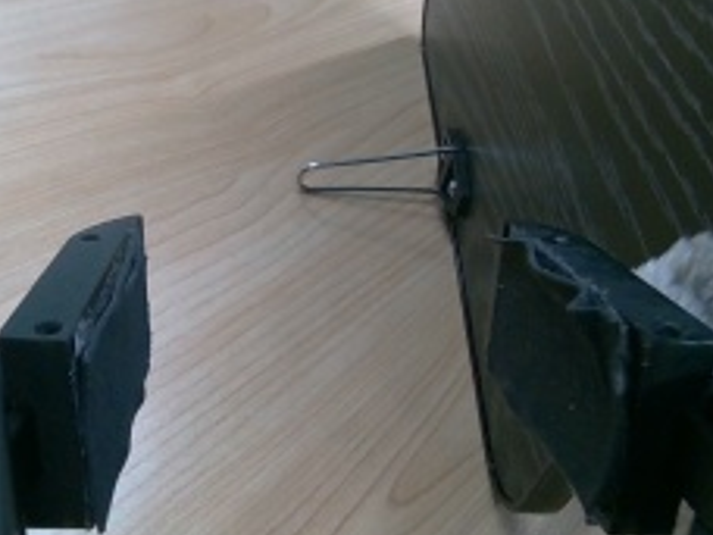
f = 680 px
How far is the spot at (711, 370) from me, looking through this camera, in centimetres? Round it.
8 cm

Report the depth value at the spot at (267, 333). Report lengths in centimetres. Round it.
24 cm

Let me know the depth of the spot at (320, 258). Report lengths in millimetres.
269 mm

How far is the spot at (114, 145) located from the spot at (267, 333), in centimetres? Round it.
10 cm

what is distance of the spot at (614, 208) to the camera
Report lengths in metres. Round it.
0.18 m

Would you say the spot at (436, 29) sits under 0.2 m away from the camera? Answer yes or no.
no

